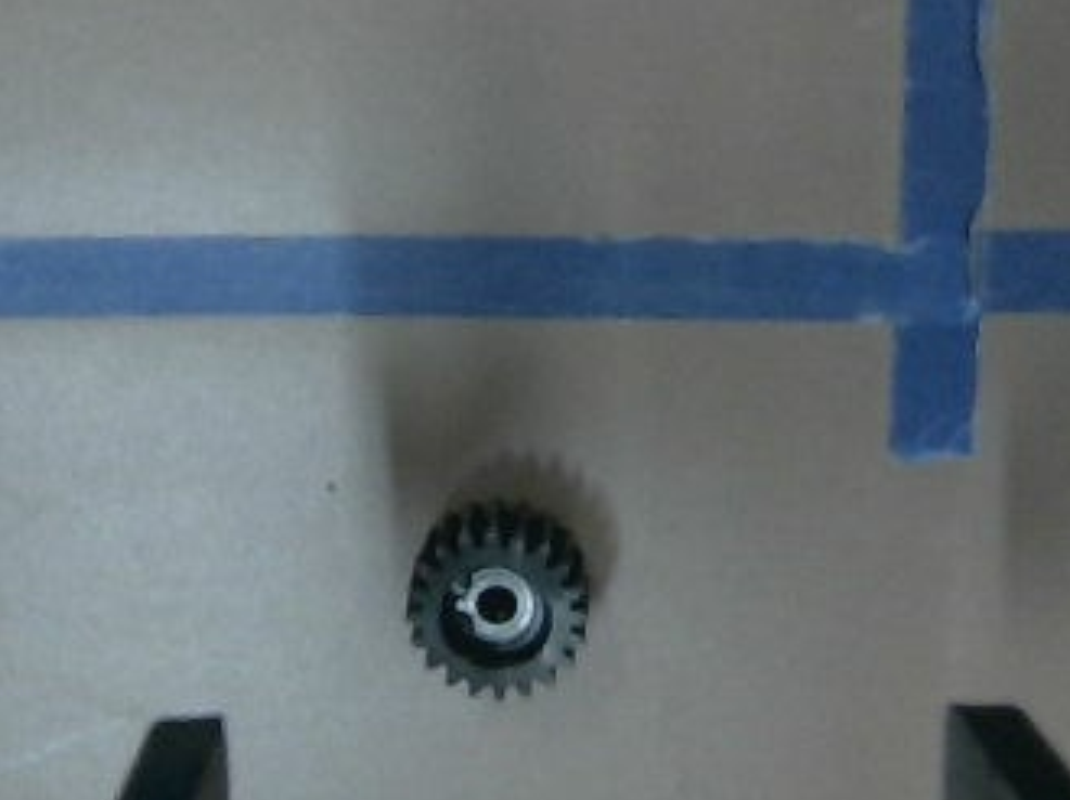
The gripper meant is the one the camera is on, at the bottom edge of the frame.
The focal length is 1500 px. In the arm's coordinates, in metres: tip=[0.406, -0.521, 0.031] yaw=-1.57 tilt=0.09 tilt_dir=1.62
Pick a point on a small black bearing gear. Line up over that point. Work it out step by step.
Small black bearing gear: at (502, 600)
Where the gripper would land: (586, 675)
Offset right in the image: about -0.010 m
Offset up in the image: about 0.012 m
Image right, in the arm's axes = (cos(yaw), sin(yaw)) = (cos(-1.57), sin(-1.57)) = (0.001, -1.000)
Image up, in the arm's axes = (-sin(yaw), cos(yaw)) = (1.000, 0.001)
Move = offset right * image right + offset up * image up = -0.010 * (0.001, -1.000) + 0.012 * (1.000, 0.001) = (0.012, 0.010) m
Goal = tip + move = (0.406, -0.521) + (0.012, 0.010) = (0.418, -0.511) m
Distance to move = sqrt(0.012^2 + 0.010^2) = 0.016 m
Already lined up (within 0.02 m)? 0.016 < 0.02, so yes
